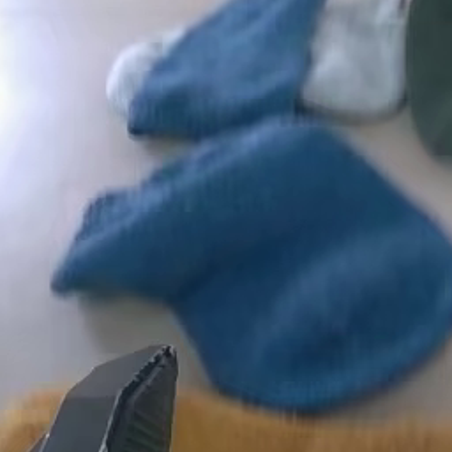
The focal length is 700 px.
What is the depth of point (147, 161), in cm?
31.5
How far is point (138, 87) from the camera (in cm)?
32.5
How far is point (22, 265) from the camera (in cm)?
29.1
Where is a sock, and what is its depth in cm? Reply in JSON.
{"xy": [313, 286], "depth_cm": 19.8}
